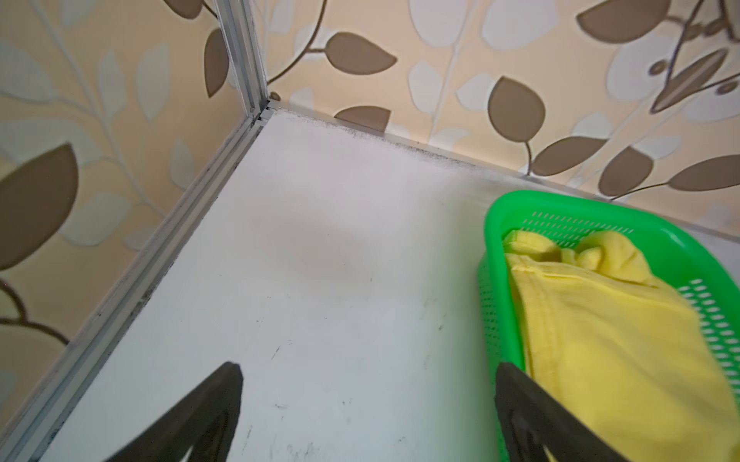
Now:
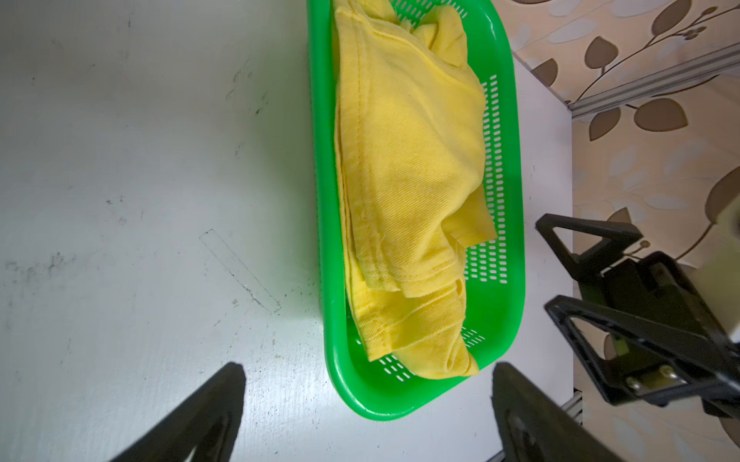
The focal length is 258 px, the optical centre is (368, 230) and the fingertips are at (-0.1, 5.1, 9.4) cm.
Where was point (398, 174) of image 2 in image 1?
[609, 426]
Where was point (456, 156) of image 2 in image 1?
[684, 402]
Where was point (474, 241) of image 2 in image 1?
out of view
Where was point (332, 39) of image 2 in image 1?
[512, 292]
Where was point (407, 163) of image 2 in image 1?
[617, 413]
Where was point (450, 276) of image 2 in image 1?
out of view
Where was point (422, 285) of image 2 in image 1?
out of view
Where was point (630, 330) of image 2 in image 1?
out of view
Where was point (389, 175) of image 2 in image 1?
[599, 427]
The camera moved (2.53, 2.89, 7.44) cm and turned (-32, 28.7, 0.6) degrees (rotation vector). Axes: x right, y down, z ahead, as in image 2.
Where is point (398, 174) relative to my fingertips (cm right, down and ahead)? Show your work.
Same point in image 1: (609, 426)
Lens distortion: small, but non-square pixels can throw off triangulation
Depth: about 16.6 cm
Right of the camera: about 1.9 cm
Down from the camera: about -3.4 cm
Offset = (right, down, depth) - fingertips = (1.9, -3.4, 16.6) - (-0.1, 5.1, 9.4) = (2.0, -8.5, 7.2) cm
If I closed now, would that point be between the fingertips? no
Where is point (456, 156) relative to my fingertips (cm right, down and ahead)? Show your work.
Same point in image 1: (684, 402)
Lens distortion: small, but non-square pixels can throw off triangulation
Depth: about 20.2 cm
Right of the camera: about 6.8 cm
Down from the camera: about -5.4 cm
Offset = (right, down, depth) - fingertips = (6.8, -5.4, 20.2) - (-0.1, 5.1, 9.4) = (6.9, -10.5, 10.8) cm
If I closed now, would that point be between the fingertips? no
